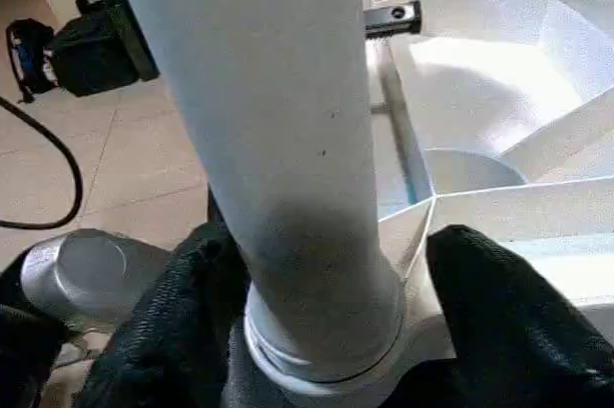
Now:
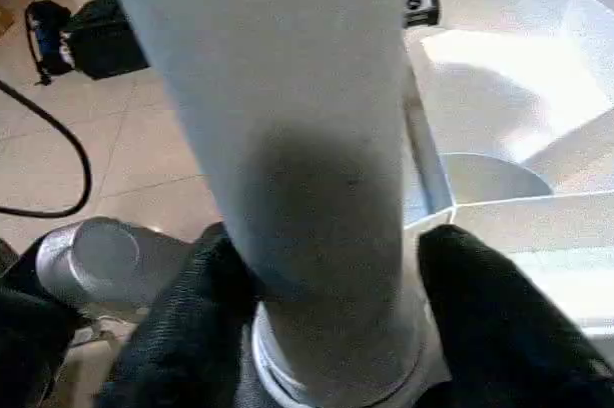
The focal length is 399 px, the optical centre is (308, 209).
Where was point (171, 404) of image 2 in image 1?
on the gripper
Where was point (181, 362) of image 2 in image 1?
on the gripper
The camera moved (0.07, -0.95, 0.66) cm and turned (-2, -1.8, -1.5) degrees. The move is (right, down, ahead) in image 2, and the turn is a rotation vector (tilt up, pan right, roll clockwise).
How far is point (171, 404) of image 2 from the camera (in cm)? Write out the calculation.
Same point in image 1: it moves with the camera, so can't triangulate
Depth by eye ≈ 6.3 cm
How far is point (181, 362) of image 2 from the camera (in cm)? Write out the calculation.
Same point in image 1: it moves with the camera, so can't triangulate
Depth by eye ≈ 6.8 cm
